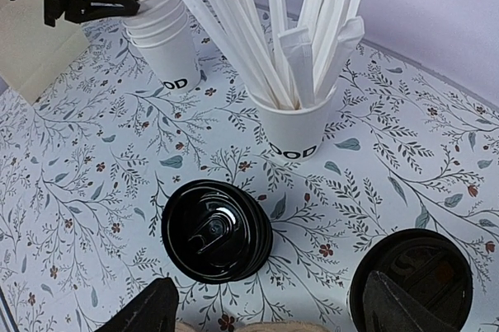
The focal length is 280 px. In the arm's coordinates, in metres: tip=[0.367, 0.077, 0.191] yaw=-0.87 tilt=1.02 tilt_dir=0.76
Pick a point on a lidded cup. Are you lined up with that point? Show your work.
Lidded cup: at (218, 233)
Spot straight below the gripper: (286, 303)
Gap right in the picture ≈ -0.053 m
Gap up in the picture ≈ 0.059 m
Picture right, in the arm's axes = (cos(yaw), sin(yaw)) = (cos(-0.87), sin(-0.87)) = (0.645, -0.764)
Picture up, in the arm's axes = (-sin(yaw), cos(yaw)) = (0.764, 0.645)
Move = gap right × picture right + gap up × picture up = -0.053 × (0.645, -0.764) + 0.059 × (0.764, 0.645) = (0.011, 0.079) m
Target = tip + move = (0.367, 0.077) + (0.011, 0.079) = (0.378, 0.156) m
Length of the move = √(0.011² + 0.079²) = 0.080 m
Lined up (within 0.02 m)? 0.080 ≥ 0.02, so no
